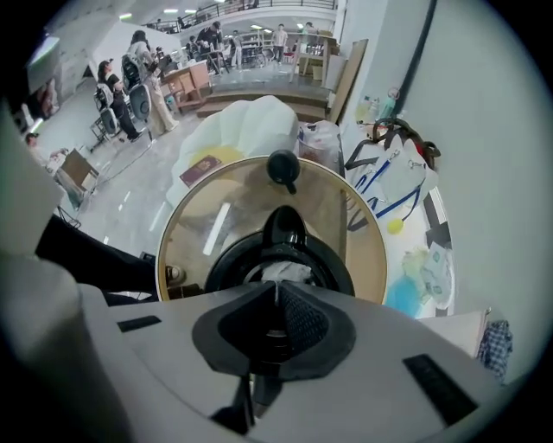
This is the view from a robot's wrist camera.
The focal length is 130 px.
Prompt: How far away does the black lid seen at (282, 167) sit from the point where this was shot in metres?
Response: Approximately 0.325 m.

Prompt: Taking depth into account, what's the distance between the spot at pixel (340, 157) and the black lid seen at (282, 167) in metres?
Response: Approximately 0.966 m.

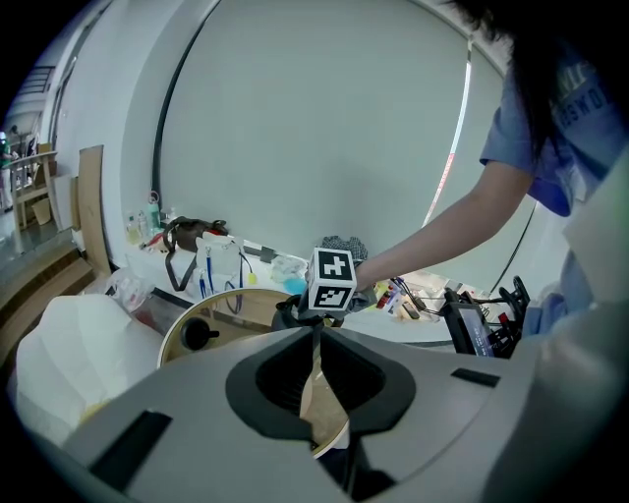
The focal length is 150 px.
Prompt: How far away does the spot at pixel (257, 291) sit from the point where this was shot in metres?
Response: Approximately 0.620 m.

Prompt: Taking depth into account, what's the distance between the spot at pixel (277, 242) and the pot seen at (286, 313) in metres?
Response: Approximately 0.549 m.

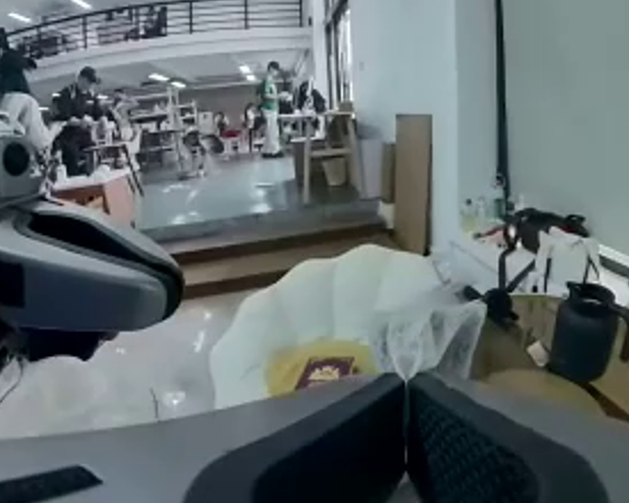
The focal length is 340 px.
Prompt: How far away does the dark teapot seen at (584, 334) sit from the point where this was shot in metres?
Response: Approximately 0.561 m.

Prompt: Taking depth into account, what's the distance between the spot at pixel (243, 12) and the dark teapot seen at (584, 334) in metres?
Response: Approximately 7.280 m.

